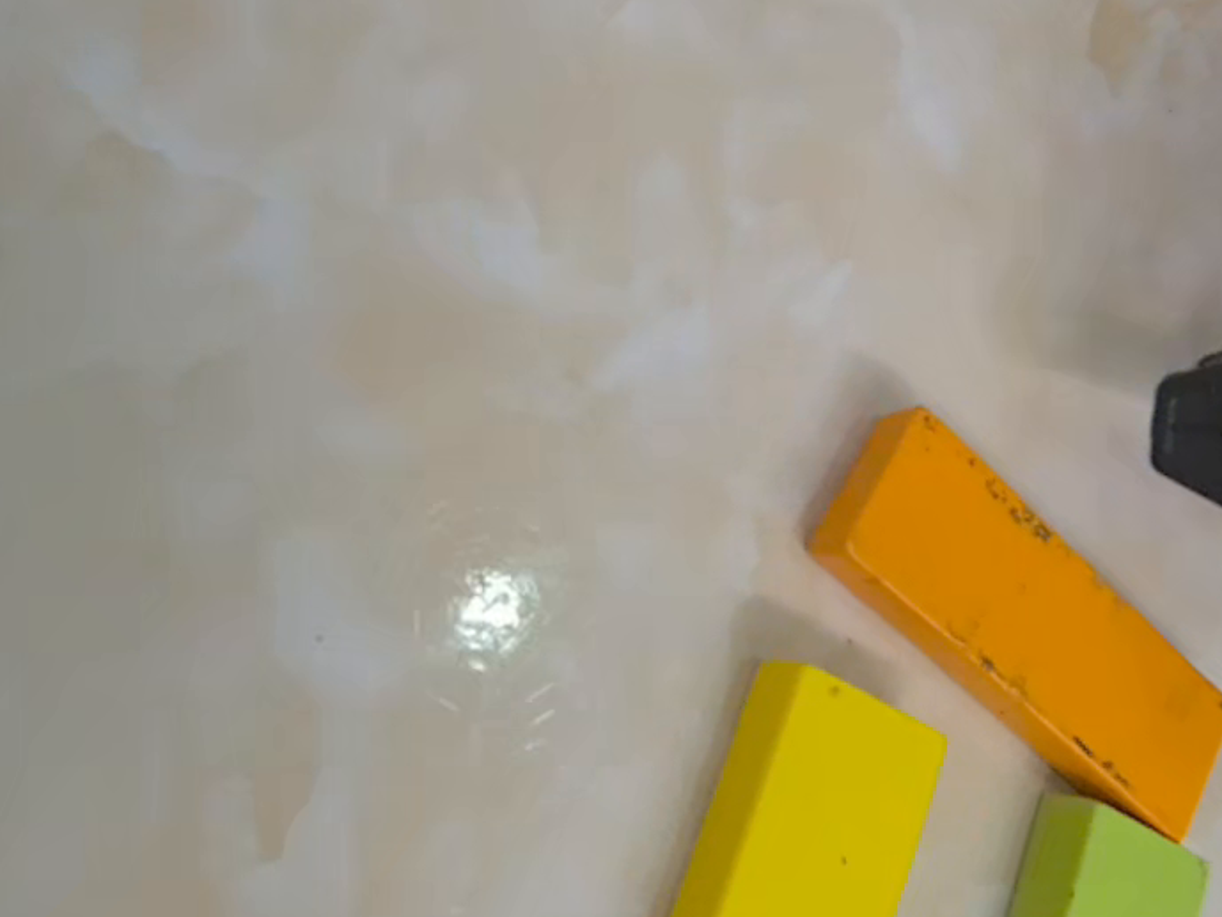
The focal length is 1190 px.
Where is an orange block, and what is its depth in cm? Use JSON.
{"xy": [937, 543], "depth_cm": 19.4}
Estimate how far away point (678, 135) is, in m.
0.196
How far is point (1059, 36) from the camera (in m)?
0.237
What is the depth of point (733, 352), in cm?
19.6
